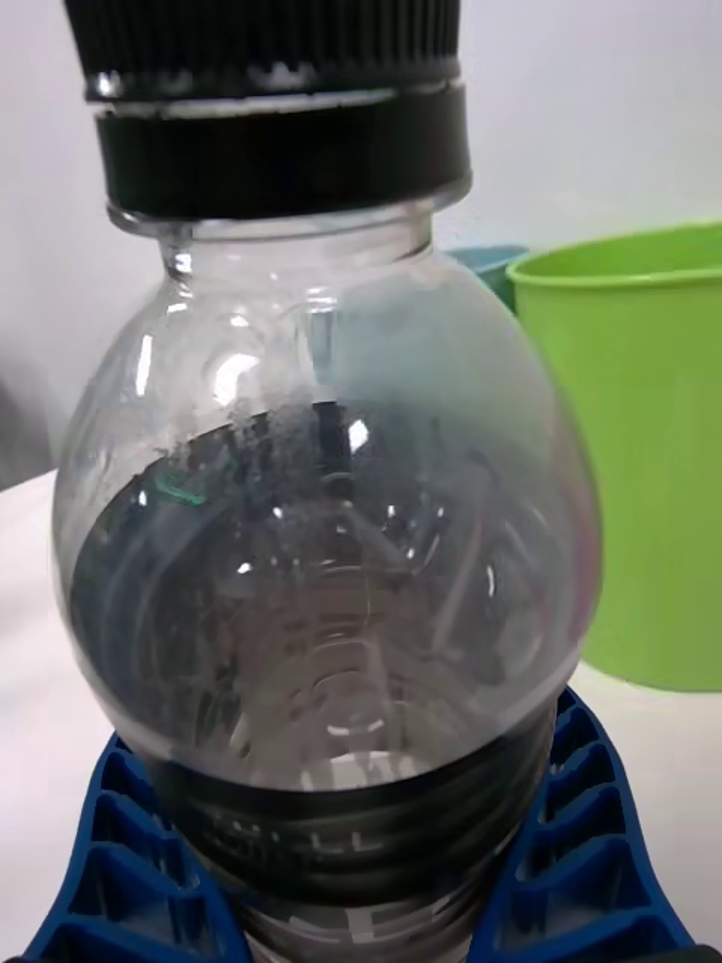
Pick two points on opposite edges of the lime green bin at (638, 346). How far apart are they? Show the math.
True span ≈ 26.2 cm
Edges: (615, 239), (615, 673)
Span in pixels = 673 − 239 = 434 px
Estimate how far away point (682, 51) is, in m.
0.32
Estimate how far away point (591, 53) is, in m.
0.35
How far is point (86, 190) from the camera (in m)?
0.83
